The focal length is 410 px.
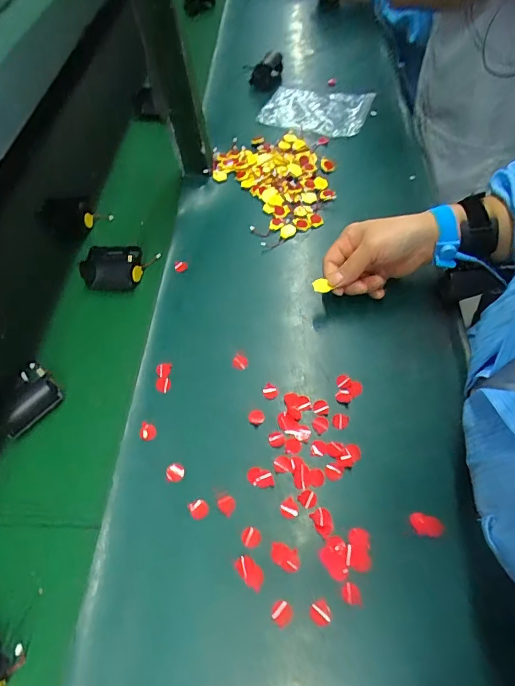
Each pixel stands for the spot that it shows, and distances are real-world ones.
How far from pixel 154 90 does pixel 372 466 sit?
2.419ft

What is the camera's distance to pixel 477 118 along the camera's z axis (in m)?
0.671

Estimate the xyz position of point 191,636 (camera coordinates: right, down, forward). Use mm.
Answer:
(-51, 228, 321)

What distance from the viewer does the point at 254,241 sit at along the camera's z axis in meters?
0.555

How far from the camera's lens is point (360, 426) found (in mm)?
408

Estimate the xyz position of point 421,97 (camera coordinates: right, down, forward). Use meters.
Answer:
(0.297, -0.446, 0.749)

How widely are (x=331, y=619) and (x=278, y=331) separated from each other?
0.918ft

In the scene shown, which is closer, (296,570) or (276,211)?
(296,570)

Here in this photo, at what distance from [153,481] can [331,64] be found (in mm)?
820

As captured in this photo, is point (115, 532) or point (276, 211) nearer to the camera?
point (115, 532)

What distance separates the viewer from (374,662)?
311 millimetres

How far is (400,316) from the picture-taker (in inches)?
18.34

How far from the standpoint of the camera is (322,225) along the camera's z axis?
1.861ft

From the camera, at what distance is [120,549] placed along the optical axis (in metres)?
0.352

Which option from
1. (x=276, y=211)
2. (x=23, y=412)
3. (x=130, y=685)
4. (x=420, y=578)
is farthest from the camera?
(x=276, y=211)

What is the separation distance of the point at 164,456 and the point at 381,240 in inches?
12.13

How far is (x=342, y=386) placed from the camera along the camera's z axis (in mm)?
431

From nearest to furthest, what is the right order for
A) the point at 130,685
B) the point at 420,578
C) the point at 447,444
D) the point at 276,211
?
1. the point at 130,685
2. the point at 420,578
3. the point at 447,444
4. the point at 276,211

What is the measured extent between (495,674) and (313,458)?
0.198 meters

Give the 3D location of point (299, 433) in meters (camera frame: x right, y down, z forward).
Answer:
(0.041, 0.089, 0.407)

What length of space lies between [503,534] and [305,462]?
0.559 feet

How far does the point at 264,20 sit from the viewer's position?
3.280 feet

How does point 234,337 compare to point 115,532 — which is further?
point 234,337
